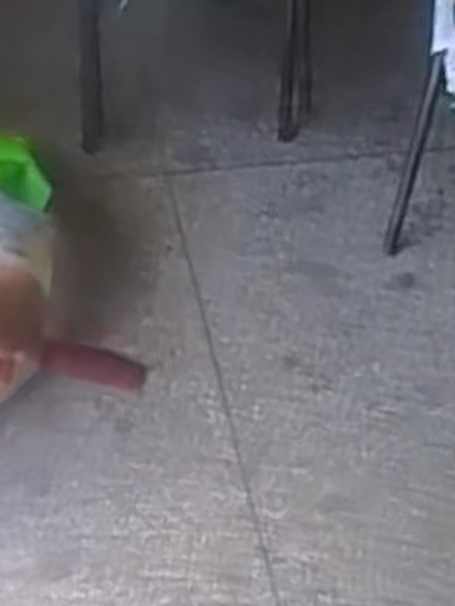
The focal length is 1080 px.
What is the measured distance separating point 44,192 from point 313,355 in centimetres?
48.2

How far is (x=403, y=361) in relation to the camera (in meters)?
1.660

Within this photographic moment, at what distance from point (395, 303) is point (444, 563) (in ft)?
1.456

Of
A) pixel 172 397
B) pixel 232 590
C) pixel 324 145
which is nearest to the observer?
pixel 232 590

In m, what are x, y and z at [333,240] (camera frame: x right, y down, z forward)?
(0.168, -0.099, 1.725)

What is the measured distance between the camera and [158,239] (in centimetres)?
171.3

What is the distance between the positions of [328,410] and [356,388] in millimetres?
59

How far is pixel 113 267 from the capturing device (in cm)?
174.9

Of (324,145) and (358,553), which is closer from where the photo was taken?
(358,553)

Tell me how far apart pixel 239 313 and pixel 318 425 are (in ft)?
0.730

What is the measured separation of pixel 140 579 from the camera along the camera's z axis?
139.7 centimetres

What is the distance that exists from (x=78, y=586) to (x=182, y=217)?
23.44 inches

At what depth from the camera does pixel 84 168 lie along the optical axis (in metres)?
1.726

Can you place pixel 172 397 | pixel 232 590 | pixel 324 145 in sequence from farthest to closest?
pixel 324 145, pixel 172 397, pixel 232 590

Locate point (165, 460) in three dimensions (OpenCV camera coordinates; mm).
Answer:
(-86, 218, 1491)

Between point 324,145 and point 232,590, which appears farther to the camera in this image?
point 324,145

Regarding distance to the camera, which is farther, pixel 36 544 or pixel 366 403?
pixel 366 403

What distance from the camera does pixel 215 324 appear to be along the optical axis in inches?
64.17

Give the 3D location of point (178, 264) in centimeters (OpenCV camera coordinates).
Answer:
(-7.7, -6.1, 170.7)

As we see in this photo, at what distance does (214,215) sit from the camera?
1727 mm

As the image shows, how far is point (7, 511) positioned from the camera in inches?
56.23

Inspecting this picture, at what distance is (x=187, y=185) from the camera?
1.776 meters

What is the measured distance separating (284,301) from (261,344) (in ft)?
0.290
